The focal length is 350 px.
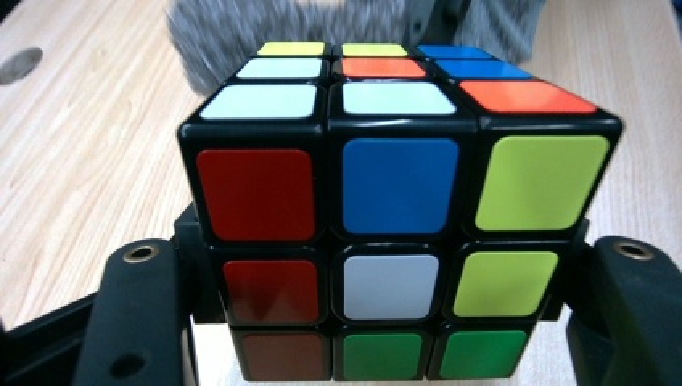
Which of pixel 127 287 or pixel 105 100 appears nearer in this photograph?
pixel 127 287

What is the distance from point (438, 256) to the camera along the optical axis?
0.064 meters

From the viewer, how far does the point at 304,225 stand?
0.061m

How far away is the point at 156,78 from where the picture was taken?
27.5 centimetres

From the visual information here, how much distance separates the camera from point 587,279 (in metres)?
0.068

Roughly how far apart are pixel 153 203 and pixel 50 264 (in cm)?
7.1

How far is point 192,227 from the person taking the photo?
0.073 m

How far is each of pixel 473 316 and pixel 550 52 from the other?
19.8cm

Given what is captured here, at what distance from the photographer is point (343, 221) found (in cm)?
6.0

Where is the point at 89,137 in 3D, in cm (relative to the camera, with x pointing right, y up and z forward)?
(-18.9, 4.2, 25.9)

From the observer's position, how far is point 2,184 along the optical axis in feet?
0.837

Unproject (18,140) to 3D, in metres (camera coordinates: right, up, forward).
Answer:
(-0.257, 0.042, 0.276)

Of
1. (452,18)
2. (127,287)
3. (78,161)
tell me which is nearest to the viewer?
(127,287)

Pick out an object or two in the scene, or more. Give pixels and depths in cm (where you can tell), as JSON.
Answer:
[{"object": "grey fuzzy cloth", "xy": [242, 31]}, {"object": "cube", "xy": [394, 193], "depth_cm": 5.8}]

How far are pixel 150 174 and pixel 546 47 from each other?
0.260 m

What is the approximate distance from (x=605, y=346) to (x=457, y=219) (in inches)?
1.40

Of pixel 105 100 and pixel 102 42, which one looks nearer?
pixel 105 100

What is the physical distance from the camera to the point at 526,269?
0.214 ft
